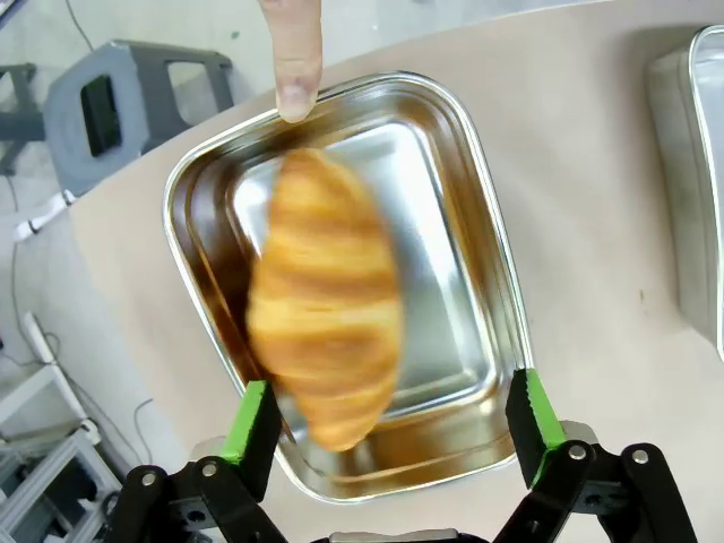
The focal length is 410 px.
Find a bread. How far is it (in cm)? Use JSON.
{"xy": [325, 307], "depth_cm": 15.6}
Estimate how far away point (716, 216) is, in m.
0.140
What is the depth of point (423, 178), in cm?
19.4
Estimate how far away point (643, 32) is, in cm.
16.1
